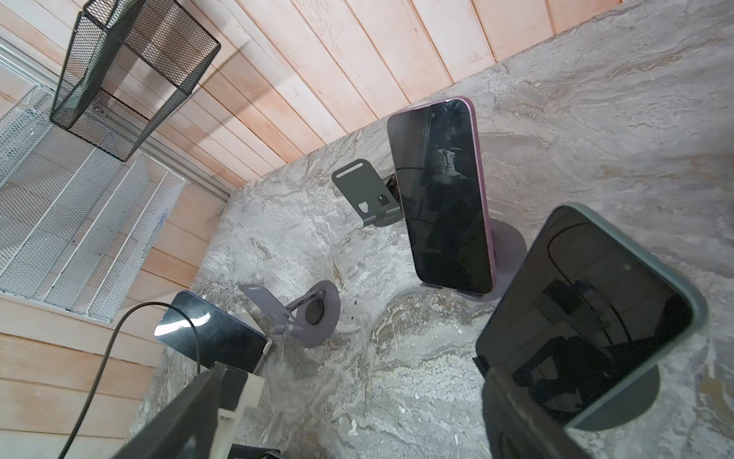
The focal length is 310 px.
The range from the camera to point 169,22 is 475 mm.
A straight line from the round-based phone stand at pixel 629,408 to point 286,192 would be 587 mm long.
In this image, the depth of point 286,192 is roughly 650 mm.
From the camera's viewpoint, the closer of point 689,129 and the round-based phone stand at pixel 629,408 is the round-based phone stand at pixel 629,408.
